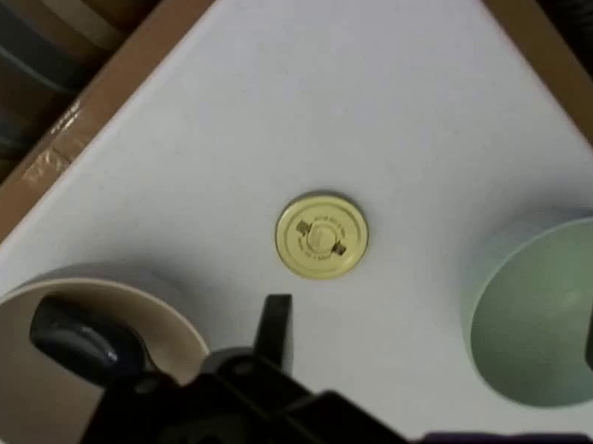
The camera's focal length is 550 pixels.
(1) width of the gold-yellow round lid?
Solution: I'd put it at 6.5 cm.
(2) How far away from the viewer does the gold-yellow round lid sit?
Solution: The camera is 38.7 cm from the gold-yellow round lid.
